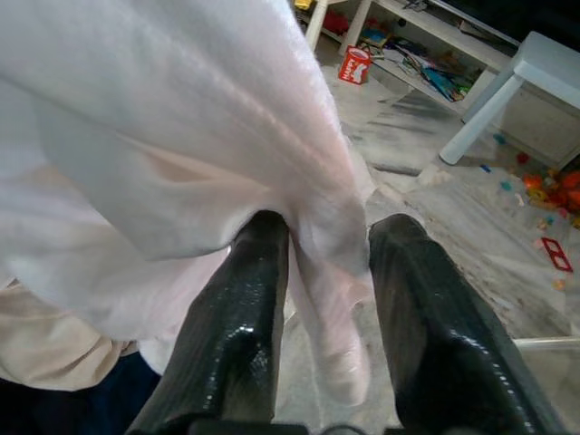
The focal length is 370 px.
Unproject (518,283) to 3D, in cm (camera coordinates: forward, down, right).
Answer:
(115.1, 21.0, 72.0)

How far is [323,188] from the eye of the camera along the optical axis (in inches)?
3.06

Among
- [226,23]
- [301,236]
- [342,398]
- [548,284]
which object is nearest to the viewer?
[226,23]

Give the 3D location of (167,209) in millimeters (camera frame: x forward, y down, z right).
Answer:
(88, -2, -29)

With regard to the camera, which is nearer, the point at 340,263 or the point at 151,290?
the point at 340,263

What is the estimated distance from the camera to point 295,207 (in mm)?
81

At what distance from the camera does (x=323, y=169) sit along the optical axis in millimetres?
75

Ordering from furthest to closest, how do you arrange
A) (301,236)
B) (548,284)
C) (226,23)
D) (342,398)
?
(548,284)
(342,398)
(301,236)
(226,23)

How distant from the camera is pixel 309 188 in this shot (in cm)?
7.8

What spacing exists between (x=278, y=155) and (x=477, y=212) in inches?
55.58

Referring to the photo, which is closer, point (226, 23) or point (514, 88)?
point (226, 23)

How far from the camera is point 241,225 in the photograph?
3.17 inches

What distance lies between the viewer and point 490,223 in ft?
4.262

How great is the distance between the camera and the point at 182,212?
8.7 centimetres

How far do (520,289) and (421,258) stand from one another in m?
1.288

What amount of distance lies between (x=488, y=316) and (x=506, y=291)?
123.8cm

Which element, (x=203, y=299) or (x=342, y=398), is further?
(x=342, y=398)

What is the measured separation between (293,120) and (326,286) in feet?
0.151

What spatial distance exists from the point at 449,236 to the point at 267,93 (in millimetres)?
1247

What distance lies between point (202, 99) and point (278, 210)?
0.093 ft

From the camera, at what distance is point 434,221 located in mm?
1220

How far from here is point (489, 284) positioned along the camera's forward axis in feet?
3.653

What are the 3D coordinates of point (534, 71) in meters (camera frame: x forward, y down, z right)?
(1.185, -0.473, 0.793)
